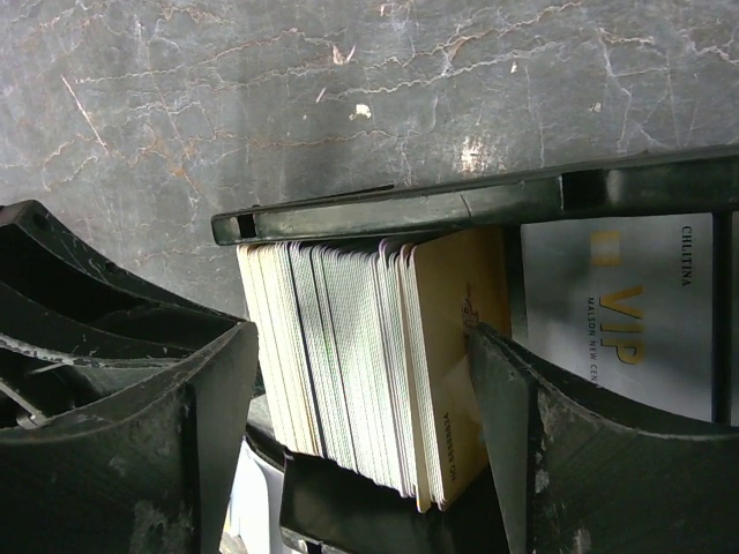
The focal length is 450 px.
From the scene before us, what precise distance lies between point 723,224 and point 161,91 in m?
0.273

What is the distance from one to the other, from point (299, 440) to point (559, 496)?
12.0 centimetres

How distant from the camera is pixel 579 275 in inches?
5.90

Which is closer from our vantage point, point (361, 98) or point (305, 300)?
point (305, 300)

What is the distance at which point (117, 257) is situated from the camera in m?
0.334

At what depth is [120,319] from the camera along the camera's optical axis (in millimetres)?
195

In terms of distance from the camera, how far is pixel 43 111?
34.1 cm

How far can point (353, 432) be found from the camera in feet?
0.530

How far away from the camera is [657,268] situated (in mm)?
137

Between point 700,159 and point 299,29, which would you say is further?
point 299,29

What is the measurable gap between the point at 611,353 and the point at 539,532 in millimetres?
82

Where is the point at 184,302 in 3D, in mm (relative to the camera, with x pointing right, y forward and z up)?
(-83, 205, -11)

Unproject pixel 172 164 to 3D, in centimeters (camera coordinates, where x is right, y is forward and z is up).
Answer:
(-11.7, 27.0, 6.8)

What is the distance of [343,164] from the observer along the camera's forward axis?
202 mm

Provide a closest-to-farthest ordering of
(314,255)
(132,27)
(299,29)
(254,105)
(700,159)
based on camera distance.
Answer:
1. (700,159)
2. (314,255)
3. (299,29)
4. (254,105)
5. (132,27)

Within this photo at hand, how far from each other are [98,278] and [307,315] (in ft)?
0.311

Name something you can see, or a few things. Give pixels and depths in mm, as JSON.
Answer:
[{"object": "orange-gold card", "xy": [456, 300], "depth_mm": 144}, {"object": "pale VIP card", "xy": [624, 312], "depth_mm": 145}]

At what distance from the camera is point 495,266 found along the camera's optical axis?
0.530 feet
